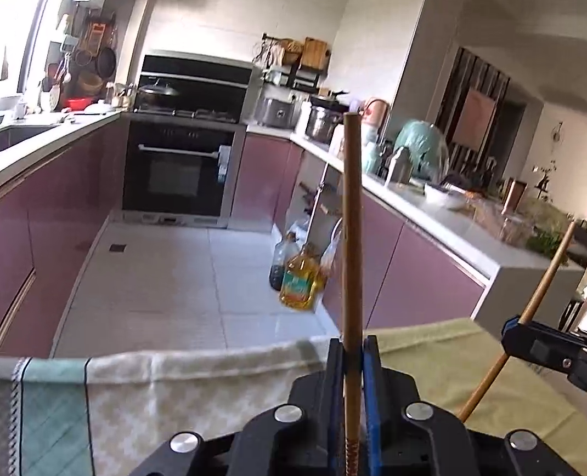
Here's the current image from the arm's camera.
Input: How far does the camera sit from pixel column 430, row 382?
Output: 42 centimeters
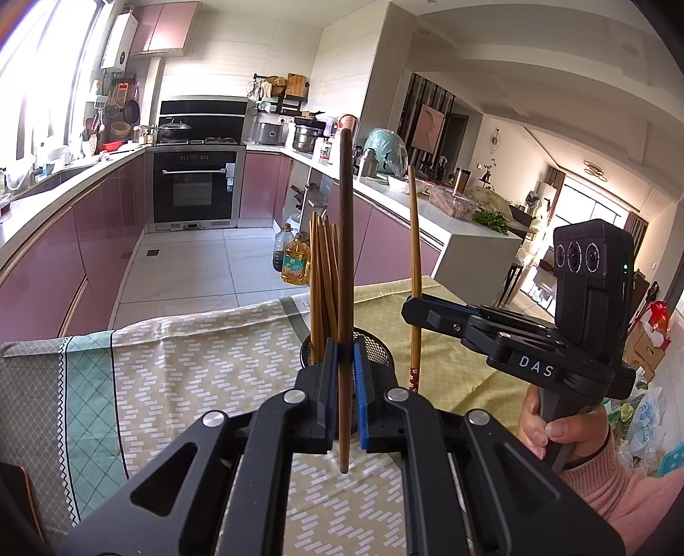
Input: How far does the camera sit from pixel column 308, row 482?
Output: 20 centimeters
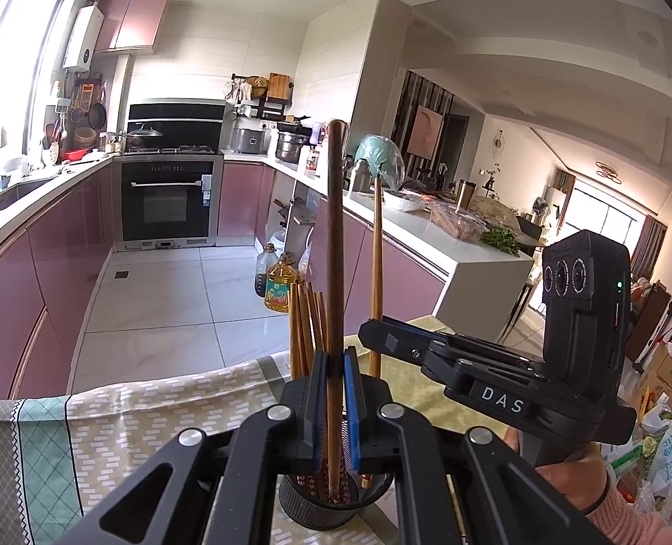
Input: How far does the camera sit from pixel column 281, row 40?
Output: 210 centimeters
